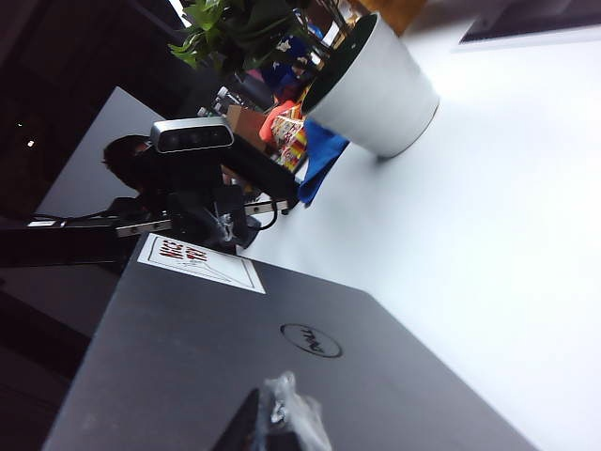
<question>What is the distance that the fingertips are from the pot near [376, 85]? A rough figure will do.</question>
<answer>Approx. 417 millimetres</answer>
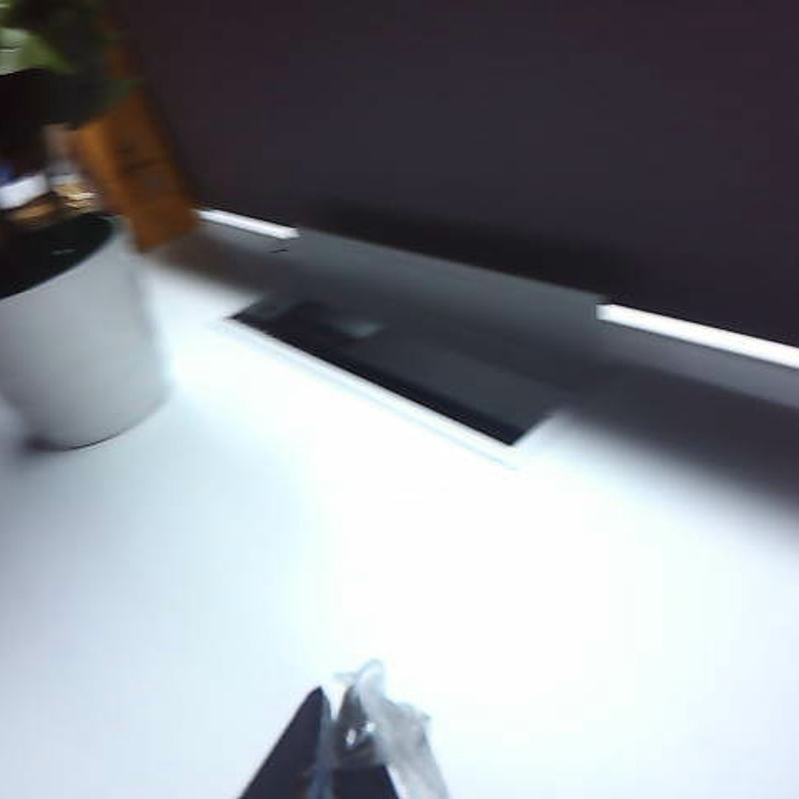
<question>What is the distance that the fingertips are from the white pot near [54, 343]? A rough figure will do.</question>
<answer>Approx. 436 millimetres</answer>
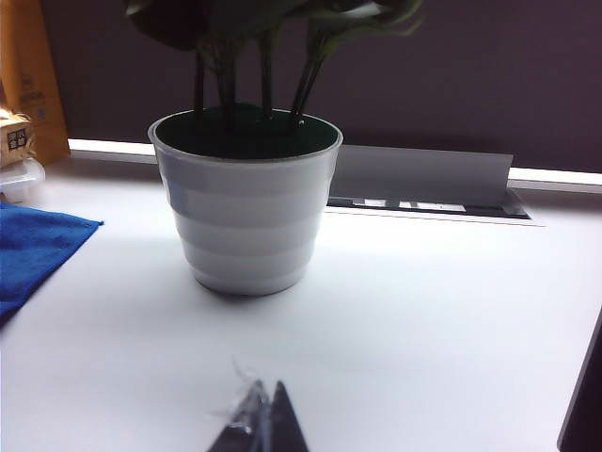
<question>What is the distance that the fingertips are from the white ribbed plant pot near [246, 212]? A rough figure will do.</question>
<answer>Approx. 235 millimetres</answer>
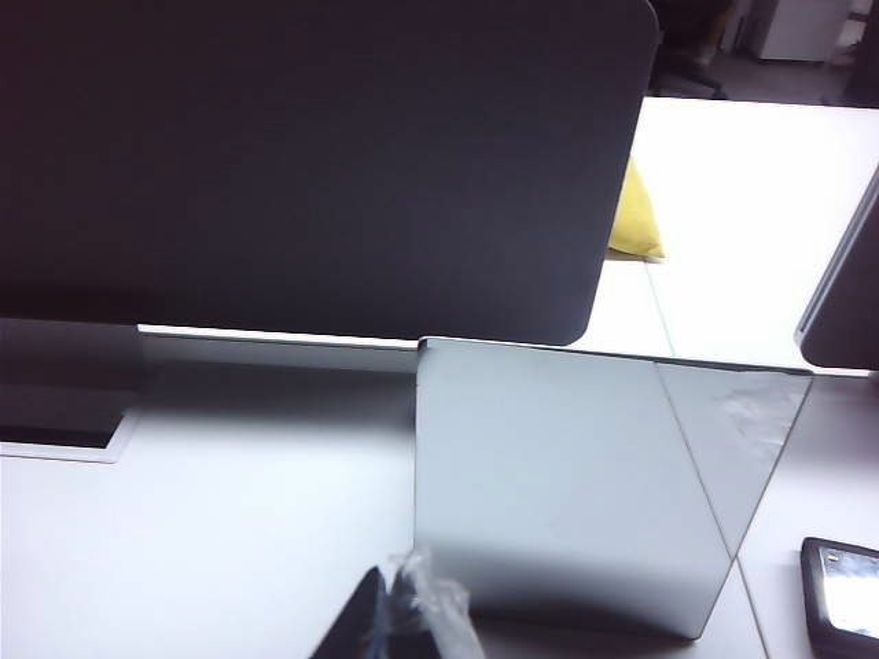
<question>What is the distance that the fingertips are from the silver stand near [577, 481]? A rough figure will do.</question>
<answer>Approx. 271 millimetres</answer>
